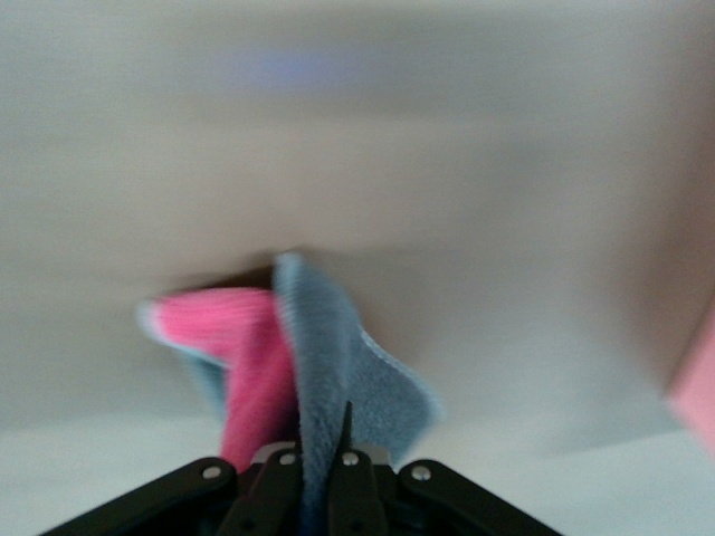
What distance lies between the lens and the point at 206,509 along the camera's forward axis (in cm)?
10.3

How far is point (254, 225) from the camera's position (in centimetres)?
17.3

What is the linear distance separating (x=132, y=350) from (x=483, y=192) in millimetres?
170

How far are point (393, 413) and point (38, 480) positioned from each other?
19.5 centimetres

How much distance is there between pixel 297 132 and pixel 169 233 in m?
0.06

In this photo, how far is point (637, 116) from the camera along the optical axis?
18.0 cm

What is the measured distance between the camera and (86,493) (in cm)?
23.6

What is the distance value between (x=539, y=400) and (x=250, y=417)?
0.655ft

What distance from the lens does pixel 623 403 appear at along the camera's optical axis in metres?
0.29

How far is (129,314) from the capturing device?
0.18 meters

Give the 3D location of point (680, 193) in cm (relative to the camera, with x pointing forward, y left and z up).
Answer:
(20.6, -15.4, 3.7)

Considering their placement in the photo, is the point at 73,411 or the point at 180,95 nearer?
the point at 180,95

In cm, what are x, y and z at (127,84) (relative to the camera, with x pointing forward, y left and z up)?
(13.8, 7.5, 6.0)

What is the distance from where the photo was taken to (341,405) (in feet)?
0.44

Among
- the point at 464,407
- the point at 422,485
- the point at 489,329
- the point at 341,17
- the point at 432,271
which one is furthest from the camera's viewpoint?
the point at 464,407

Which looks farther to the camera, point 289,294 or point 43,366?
point 43,366

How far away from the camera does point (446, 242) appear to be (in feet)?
0.64

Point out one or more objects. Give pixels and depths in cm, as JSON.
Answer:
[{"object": "cloth", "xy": [325, 356], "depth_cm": 13.5}]
